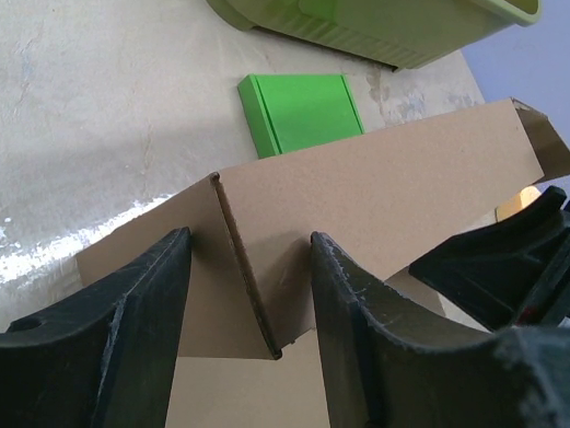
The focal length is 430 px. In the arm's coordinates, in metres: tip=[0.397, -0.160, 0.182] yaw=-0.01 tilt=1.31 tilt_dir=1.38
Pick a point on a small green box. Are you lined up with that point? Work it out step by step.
Small green box: at (295, 111)
Spot straight below the gripper: (249, 239)
Gap right in the image: about 0.137 m
Gap up in the image: about 0.169 m
Image right, in the arm's axes = (cos(yaw), sin(yaw)) = (cos(-0.01), sin(-0.01)) = (1.000, -0.010)
Image up, in the arm's axes = (-sin(yaw), cos(yaw)) = (0.010, 1.000)
Move = gap right * image right + gap up * image up = 0.137 * (1.000, -0.010) + 0.169 * (0.010, 1.000) = (0.139, 0.168) m
Goal = tip + move = (0.397, -0.160) + (0.139, 0.168) = (0.536, 0.008) m
Length of the move = sqrt(0.139^2 + 0.168^2) = 0.218 m
Lined up (within 0.02 m)? 0.218 >= 0.02, so no
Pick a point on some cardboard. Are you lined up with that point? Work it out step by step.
Cardboard: at (391, 192)
Spot straight below the gripper: (249, 239)
Gap right in the image: about 0.063 m
Gap up in the image: about 0.026 m
Image right, in the arm's axes = (cos(yaw), sin(yaw)) = (cos(-0.01), sin(-0.01)) = (1.000, -0.010)
Image up, in the arm's axes = (-sin(yaw), cos(yaw)) = (0.010, 1.000)
Move = gap right * image right + gap up * image up = 0.063 * (1.000, -0.010) + 0.026 * (0.010, 1.000) = (0.063, 0.025) m
Goal = tip + move = (0.397, -0.160) + (0.063, 0.025) = (0.460, -0.135) m
Length of the move = sqrt(0.063^2 + 0.025^2) = 0.068 m
Lined up (within 0.02 m)? 0.068 >= 0.02, so no
